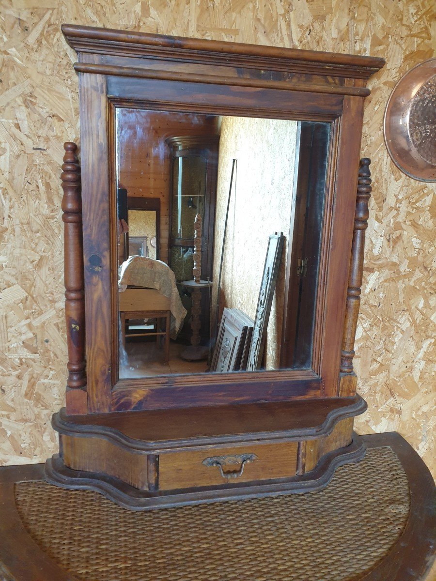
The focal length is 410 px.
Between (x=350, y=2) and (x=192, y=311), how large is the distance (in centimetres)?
87

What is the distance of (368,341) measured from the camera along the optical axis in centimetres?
125

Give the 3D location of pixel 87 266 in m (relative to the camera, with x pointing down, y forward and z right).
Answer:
(-0.06, 0.96, -0.30)

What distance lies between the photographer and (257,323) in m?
1.12

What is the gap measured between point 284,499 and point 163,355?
45cm

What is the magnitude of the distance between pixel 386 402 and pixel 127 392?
816mm

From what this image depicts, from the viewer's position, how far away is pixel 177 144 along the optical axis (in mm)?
979

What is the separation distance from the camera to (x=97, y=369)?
0.99 meters

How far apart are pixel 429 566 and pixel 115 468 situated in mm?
682

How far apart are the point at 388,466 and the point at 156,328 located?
28.6 inches

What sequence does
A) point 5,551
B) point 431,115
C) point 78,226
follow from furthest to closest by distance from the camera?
point 431,115, point 78,226, point 5,551

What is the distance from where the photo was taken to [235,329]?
1102 mm

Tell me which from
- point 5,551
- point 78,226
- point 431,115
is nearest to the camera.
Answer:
point 5,551

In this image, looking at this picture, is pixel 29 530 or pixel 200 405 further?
pixel 200 405

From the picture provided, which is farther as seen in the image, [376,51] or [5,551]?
[376,51]

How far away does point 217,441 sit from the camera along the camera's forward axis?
2.99 ft

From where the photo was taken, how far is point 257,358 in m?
1.12

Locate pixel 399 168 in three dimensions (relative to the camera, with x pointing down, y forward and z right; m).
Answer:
(-0.34, 1.14, 0.50)

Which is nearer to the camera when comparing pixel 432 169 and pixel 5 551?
pixel 5 551

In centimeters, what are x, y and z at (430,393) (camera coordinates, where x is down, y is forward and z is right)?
(34, 133, 69)

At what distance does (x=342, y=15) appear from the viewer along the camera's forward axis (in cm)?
102

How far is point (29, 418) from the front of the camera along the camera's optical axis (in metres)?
1.06

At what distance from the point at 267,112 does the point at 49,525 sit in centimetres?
104
